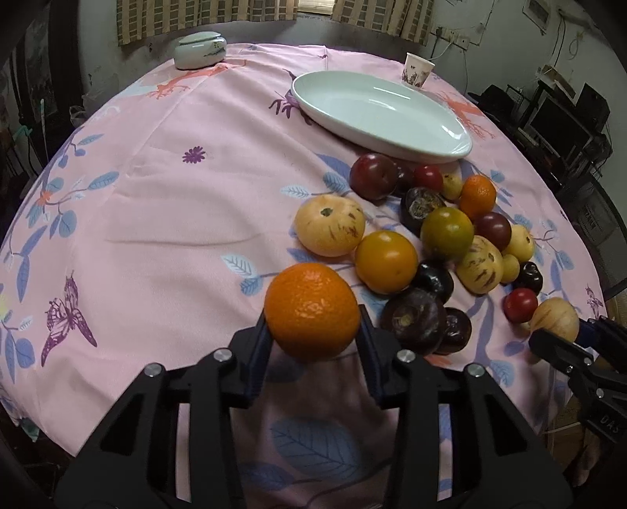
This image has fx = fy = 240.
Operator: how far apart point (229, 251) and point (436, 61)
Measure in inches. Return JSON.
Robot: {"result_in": 57}
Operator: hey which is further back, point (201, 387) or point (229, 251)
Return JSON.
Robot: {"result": "point (229, 251)"}
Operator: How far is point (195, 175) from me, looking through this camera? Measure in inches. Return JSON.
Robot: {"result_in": 8}
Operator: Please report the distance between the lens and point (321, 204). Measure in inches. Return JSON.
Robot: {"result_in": 6}
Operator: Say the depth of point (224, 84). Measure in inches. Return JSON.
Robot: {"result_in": 13}
